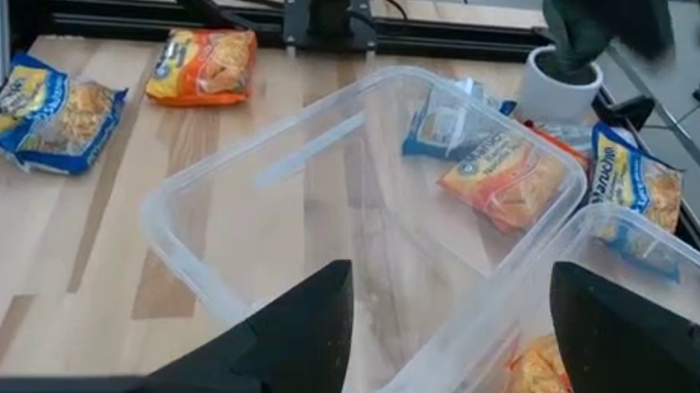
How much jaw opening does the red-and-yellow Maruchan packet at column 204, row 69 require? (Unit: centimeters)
Around 10.4 cm across.

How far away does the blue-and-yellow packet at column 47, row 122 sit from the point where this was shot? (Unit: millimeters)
I'd say 471 mm.

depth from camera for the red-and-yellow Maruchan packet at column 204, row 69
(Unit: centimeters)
Somewhere near 55.5 cm.

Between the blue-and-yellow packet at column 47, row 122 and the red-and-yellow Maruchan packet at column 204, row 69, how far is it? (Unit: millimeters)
162 mm

